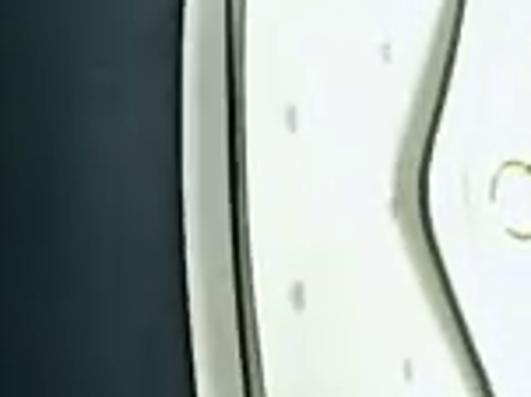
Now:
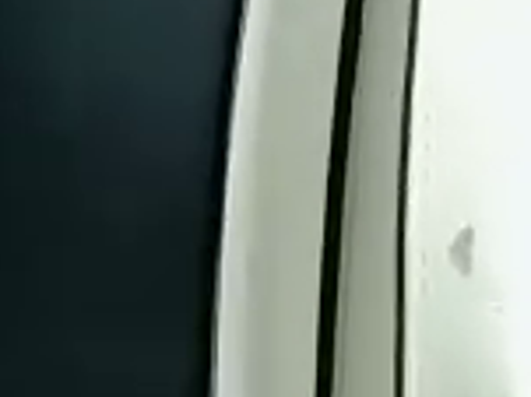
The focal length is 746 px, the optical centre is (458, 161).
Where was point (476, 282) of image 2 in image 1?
[309, 314]
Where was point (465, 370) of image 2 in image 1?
[310, 367]
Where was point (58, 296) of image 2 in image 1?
[92, 344]
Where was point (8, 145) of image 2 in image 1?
[50, 260]
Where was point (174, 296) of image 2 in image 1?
[163, 334]
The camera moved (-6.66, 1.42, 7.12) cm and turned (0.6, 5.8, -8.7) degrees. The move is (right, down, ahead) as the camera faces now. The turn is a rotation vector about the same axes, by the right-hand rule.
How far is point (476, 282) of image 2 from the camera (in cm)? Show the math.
Match in image 1: (309, 314)
Lens distortion: too large to triangulate
Depth: about 10.7 cm
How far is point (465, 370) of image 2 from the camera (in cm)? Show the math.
Match in image 1: (310, 367)
Lens distortion: too large to triangulate
Depth: about 10.4 cm
